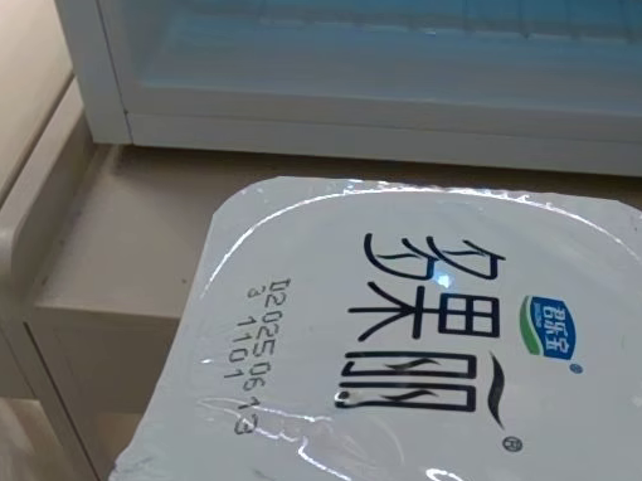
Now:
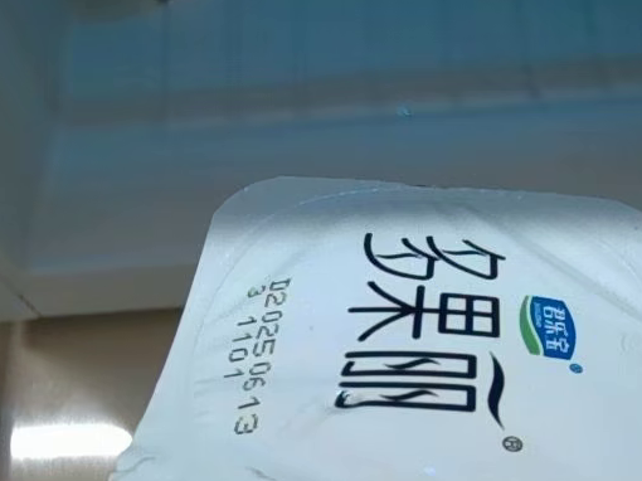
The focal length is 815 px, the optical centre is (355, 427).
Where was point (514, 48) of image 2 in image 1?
[512, 18]
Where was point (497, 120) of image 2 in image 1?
[496, 49]
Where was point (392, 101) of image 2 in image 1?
[423, 32]
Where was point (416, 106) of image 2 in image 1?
[439, 36]
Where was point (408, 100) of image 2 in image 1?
[434, 33]
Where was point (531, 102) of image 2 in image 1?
[522, 44]
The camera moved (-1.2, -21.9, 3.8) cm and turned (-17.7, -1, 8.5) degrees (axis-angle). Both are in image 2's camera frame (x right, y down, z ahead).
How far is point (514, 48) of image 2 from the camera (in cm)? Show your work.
Match in image 1: (512, 18)
Lens distortion: small
With the camera's turn undone = (512, 18) rotated by (17.7, 1, -8.5) degrees = (469, -399)
Shift in y = -399 - 48 = -447 px
Pixels from centre = -399 - 427 = -826 px
Depth = (focal length * move down - pixels from centre * move ahead) / shift = (815 * (-21.9) - (-826) * 3.8) / (-447) = (-17848.5 - (-3138.8)) / (-447) = -14709.7 / (-447) = 32.9 cm
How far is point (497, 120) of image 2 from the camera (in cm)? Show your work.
Match in image 1: (496, 49)
Lens distortion: small
With the camera's turn undone = (496, 49) rotated by (17.7, 1, -8.5) degrees = (453, -347)
Shift in y = -347 - 120 = -467 px
Pixels from centre = -347 - 427 = -774 px
Depth = (focal length * move down - pixels from centre * move ahead) / shift = (815 * (-21.9) - (-774) * 3.8) / (-467) = (-17848.5 - (-2941.2)) / (-467) = -14907.3 / (-467) = 31.9 cm
